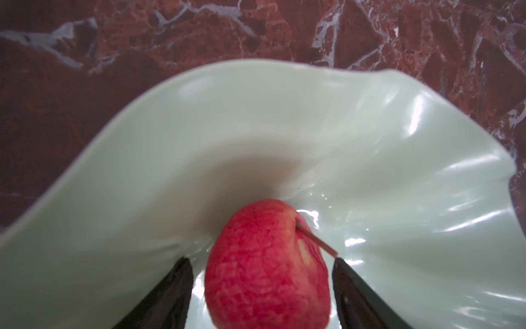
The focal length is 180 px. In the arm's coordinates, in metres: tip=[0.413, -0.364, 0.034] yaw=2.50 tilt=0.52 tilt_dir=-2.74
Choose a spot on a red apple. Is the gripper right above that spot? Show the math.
Red apple: at (267, 273)
Spot straight below the gripper: (260, 270)
Gap right in the image: about -0.007 m, ignoring height (the point only appears right of the landing spot because of the viewpoint)
Gap up in the image: about 0.017 m
Image right, in the arm's axes = (cos(yaw), sin(yaw)) = (cos(2.50), sin(2.50)) = (-0.801, 0.598)
Image up, in the arm's axes = (-sin(yaw), cos(yaw)) = (-0.598, -0.801)
Move = gap right * image right + gap up * image up = -0.007 * (-0.801, 0.598) + 0.017 * (-0.598, -0.801) = (-0.005, -0.018) m
New position = tip + move = (0.413, -0.364) + (-0.005, -0.018) = (0.408, -0.382) m
Length of the move = sqrt((-0.005)^2 + (-0.018)^2) = 0.019 m
Lined up (within 0.02 m)? 0.019 < 0.02, so yes
